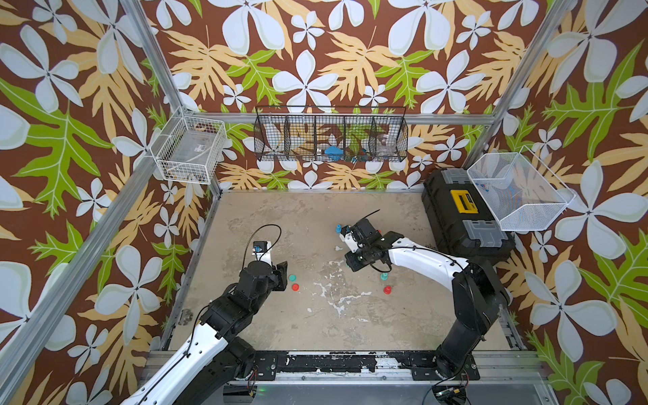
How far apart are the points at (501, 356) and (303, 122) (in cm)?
104.7
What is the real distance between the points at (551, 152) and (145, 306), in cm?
129.6
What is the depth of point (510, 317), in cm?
90.1
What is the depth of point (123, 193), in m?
0.657
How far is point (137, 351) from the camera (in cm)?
72.1
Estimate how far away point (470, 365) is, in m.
0.757
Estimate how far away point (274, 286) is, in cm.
67.2
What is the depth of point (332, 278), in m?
0.948
